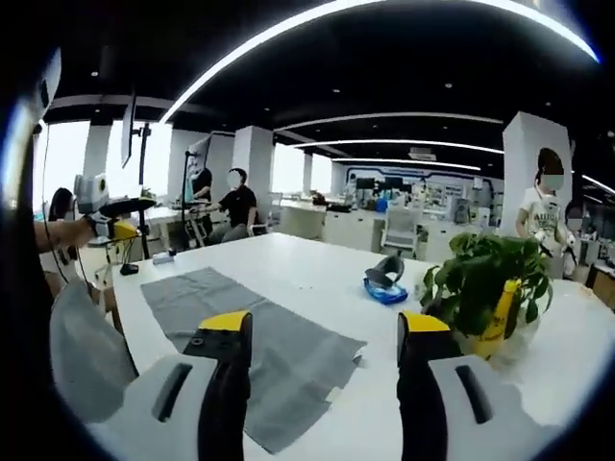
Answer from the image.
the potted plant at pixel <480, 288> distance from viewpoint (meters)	0.30
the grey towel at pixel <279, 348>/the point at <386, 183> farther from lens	point at <386, 183>
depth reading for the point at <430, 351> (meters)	0.06
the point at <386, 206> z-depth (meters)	3.60
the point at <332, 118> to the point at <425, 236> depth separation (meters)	1.46
